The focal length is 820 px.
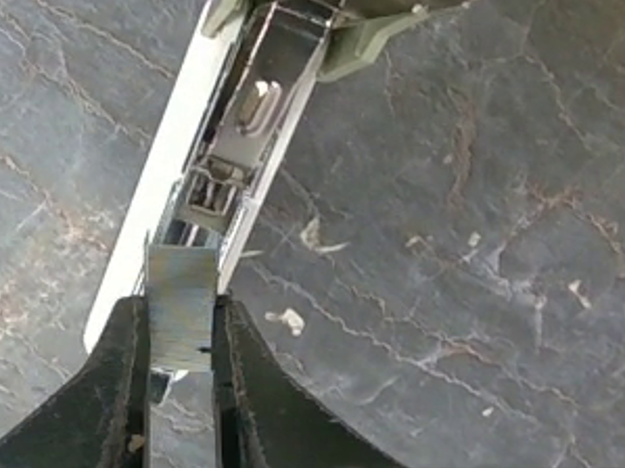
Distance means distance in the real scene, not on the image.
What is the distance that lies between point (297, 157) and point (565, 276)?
0.08 m

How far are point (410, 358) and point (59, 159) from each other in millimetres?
108

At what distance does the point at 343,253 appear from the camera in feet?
0.71

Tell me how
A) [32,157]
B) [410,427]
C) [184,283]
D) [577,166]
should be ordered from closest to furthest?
1. [184,283]
2. [32,157]
3. [577,166]
4. [410,427]

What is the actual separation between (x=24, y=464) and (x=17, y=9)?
135 millimetres

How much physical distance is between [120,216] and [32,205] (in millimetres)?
22

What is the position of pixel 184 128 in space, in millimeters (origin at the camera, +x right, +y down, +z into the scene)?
(-28, -23, 175)

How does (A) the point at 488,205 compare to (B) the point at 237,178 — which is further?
(A) the point at 488,205

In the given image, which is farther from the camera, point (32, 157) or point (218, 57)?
point (32, 157)

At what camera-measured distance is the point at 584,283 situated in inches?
8.98

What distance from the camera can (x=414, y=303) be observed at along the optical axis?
0.734 ft

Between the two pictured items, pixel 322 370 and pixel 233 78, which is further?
pixel 322 370

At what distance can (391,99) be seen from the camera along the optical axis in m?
0.20

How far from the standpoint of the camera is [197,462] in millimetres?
234

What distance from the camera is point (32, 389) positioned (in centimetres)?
21.8

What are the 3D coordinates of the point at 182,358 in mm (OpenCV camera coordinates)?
(-24, 23, 147)

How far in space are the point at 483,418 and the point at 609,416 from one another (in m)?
0.04

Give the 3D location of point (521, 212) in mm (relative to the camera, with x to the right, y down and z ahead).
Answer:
(52, -6, 218)

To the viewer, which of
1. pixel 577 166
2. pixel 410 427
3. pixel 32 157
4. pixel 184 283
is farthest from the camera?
pixel 410 427

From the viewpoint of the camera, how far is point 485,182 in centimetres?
21.4

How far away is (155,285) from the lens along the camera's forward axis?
5.69 inches

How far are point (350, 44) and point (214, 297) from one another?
0.174 ft

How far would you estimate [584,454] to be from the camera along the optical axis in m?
0.25
